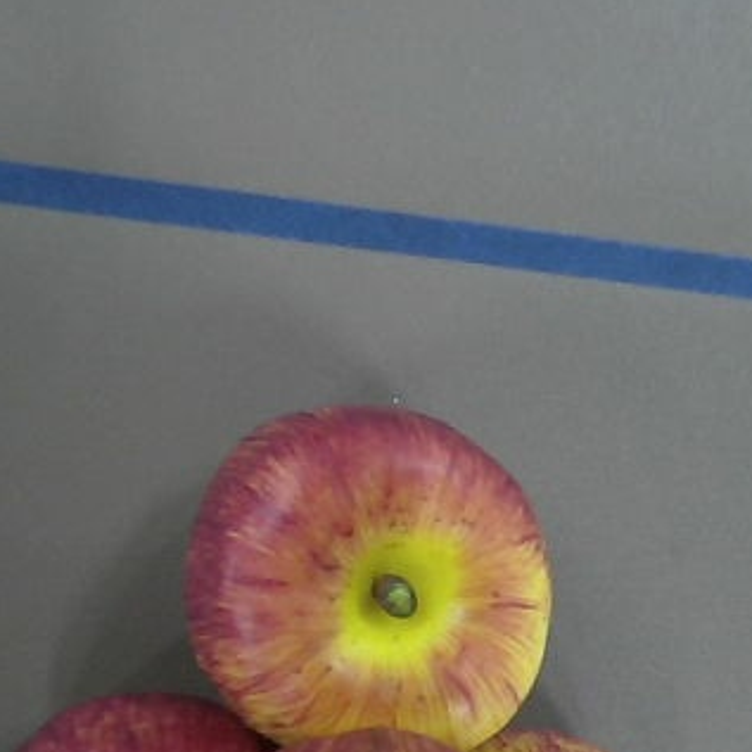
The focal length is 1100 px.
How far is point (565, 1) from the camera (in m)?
0.265
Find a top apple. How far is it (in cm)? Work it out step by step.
Pixel: (371, 587)
Endpoints: (189, 568), (549, 583)
Size in the image = sqrt((549 - 189)^2 + (583 - 568)^2) = 360 px
True size ≈ 6.7 cm
Distance = focal length * true size / size in the image = 1100 * 6.7 / 360 = 20.5 cm
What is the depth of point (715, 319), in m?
0.264
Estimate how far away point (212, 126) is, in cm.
25.8
